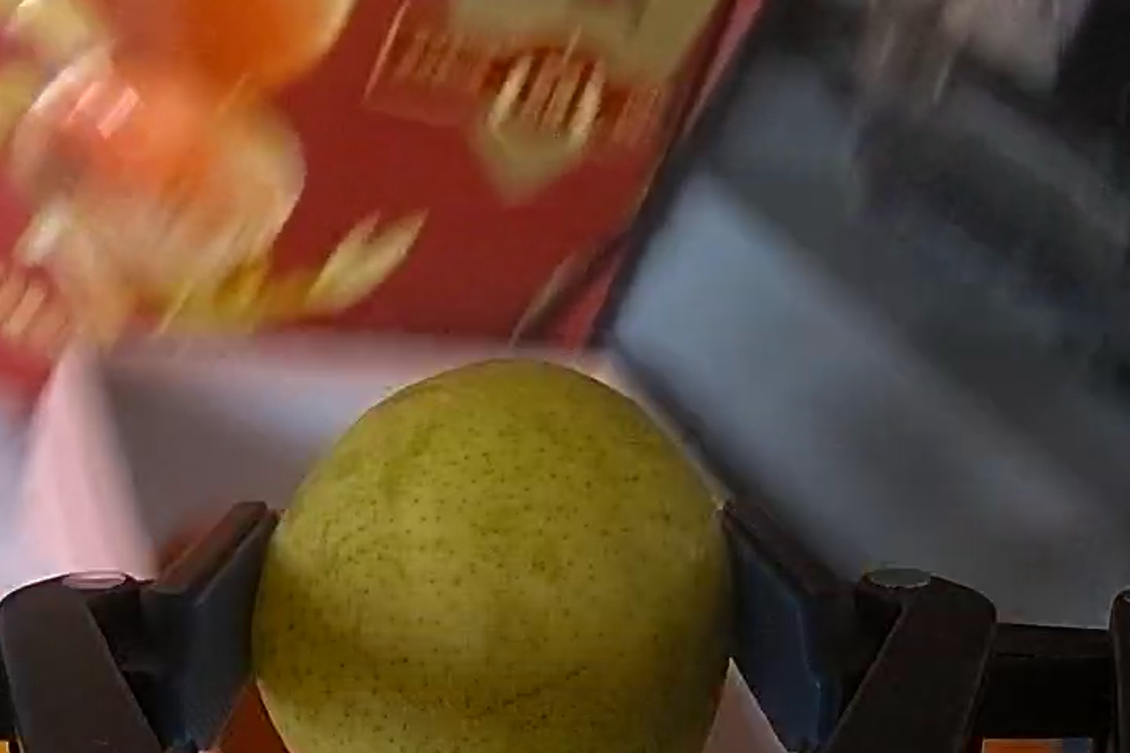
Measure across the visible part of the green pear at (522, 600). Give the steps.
Actual span ≈ 5.2 cm
Endpoints: (256, 600), (733, 600)
Apparent span = 733 - 256 = 477 px
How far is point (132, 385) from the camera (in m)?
0.33
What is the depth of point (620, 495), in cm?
12.0
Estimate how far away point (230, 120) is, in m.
0.34
